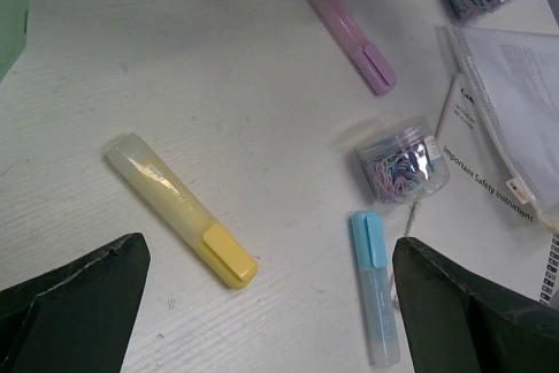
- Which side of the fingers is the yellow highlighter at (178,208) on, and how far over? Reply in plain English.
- Centering the tool tip on the yellow highlighter at (178,208) calls for a sideways translation of 5.9 cm to the left.
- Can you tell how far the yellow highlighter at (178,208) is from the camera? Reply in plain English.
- Along the camera's viewing axis, the yellow highlighter at (178,208) is 27.4 cm out.
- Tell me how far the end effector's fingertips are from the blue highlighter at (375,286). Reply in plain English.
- Distance from the claw tips to the blue highlighter at (375,286) is estimated at 21.3 cm.
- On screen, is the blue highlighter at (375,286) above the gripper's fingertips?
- No.
